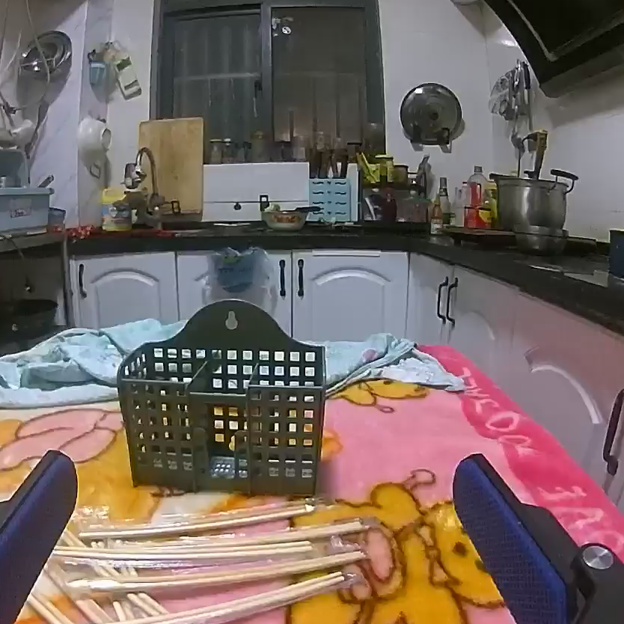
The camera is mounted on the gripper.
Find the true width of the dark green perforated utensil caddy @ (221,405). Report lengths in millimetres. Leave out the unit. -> 175
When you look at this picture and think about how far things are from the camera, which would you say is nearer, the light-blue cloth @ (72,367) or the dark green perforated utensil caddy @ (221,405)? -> dark green perforated utensil caddy
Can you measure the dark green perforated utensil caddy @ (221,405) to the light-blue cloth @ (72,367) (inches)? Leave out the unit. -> 14.3
